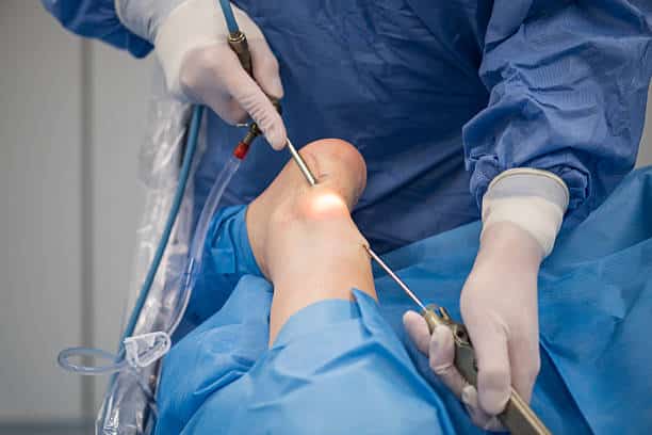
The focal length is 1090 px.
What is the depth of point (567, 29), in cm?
118.4
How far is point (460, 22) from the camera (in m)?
1.301
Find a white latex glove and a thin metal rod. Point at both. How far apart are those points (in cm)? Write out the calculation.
White latex glove: pixel (500, 295), depth ~ 105.9 cm
Thin metal rod: pixel (394, 277), depth ~ 111.6 cm
Difference in the image plane ~ 10.0 cm
Depth difference = 111.6 - 105.9 = 5.7 cm
Straight-line distance = sqrt(difference in the image plane**2 + depth difference**2) = sqrt(10.0**2 + 5.7**2) = 11.5 cm
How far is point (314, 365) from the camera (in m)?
0.964
